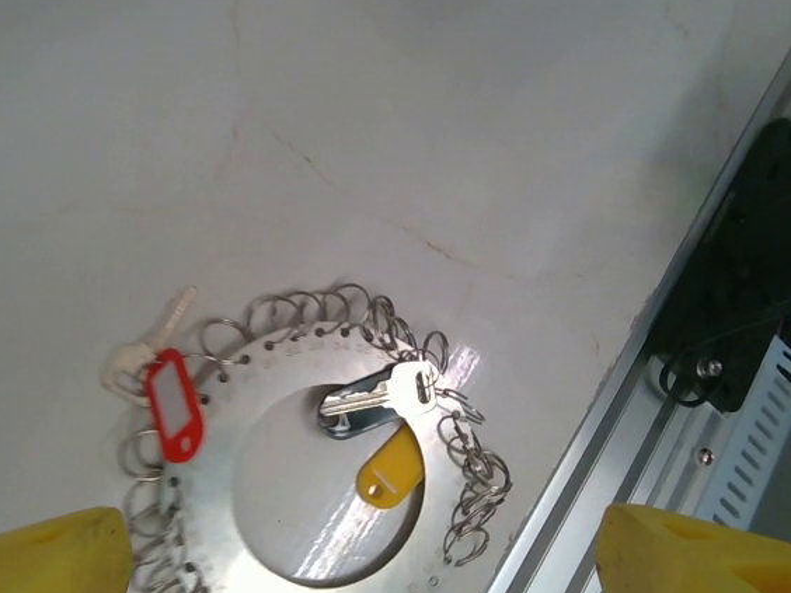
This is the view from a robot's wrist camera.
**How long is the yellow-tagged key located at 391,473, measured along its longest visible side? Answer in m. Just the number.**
0.03

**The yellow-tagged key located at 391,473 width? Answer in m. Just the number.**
0.02

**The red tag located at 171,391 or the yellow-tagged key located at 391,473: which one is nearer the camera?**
red tag

